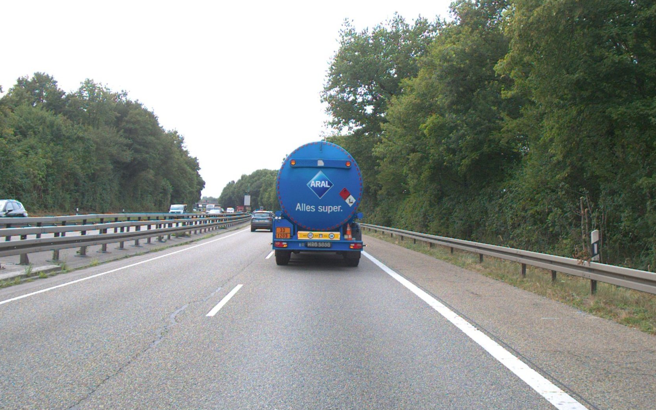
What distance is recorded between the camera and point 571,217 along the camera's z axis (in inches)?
738

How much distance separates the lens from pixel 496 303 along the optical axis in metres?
11.0

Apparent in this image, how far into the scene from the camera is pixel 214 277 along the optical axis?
600 inches

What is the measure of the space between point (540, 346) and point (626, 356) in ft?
3.02

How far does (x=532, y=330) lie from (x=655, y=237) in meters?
11.5

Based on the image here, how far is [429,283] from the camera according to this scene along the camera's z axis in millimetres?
14539

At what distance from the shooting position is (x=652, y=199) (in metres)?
15.6

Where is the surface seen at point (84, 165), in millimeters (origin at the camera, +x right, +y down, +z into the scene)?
(-24513, -3820, 64334)

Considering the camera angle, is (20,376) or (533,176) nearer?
(20,376)

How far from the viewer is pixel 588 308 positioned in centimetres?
1053

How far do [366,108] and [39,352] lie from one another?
2081 inches

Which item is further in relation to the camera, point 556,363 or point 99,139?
point 99,139

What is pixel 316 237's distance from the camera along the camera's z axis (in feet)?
53.8

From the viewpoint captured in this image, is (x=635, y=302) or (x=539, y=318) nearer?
(x=539, y=318)

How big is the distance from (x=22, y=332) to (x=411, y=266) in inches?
533

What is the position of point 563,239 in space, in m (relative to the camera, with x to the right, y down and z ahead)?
(7.60, 1.06, 20.30)

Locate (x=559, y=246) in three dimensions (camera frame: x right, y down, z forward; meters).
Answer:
(7.43, 1.25, 20.23)

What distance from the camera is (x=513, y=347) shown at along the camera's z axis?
287 inches

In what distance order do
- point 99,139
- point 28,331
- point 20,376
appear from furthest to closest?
1. point 99,139
2. point 28,331
3. point 20,376

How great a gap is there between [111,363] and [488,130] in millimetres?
23648

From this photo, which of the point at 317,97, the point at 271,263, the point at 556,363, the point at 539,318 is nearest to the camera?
the point at 556,363

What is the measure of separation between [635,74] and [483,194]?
1467 cm

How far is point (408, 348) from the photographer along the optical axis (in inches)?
280
